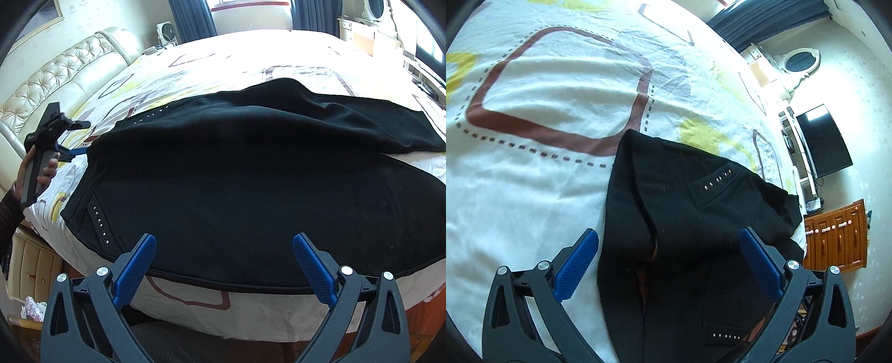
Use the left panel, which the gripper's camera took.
- As seen in the photo, which lies farther from the camera: the point at [126, 78] or the point at [196, 165]?
- Between the point at [196, 165] and the point at [126, 78], the one that lies farther from the camera is the point at [126, 78].
- Not the pixel distance, the real one: how far is the point at [104, 242] from the point at [196, 165]?
- The vector from the point at [104, 242] to the point at [196, 165] has a length of 16.9 cm.
- So how far is the point at [90, 104] from the point at [311, 179]?
- The distance separating the point at [90, 104] and the point at [311, 179] is roughly 121.8 cm.
- Which is the closer of the two, the point at [256, 187] or the point at [90, 104]?
- Of the point at [256, 187] and the point at [90, 104], the lower depth value goes to the point at [256, 187].
- I'd like to know the distance between the point at [256, 187] and the point at [157, 213].
- The vector from the point at [256, 187] to the point at [157, 213] has a length of 12.2 cm.
- Let me know whether the point at [311, 179] is farther from the camera than 9 cm.
- yep
- What distance separates the point at [104, 242] from the camera?
- The image puts the point at [104, 242] at a depth of 18.3 cm.
- At what distance from the camera does the point at [157, 213] appear?
- The camera sees the point at [157, 213] at a depth of 19.7 cm.
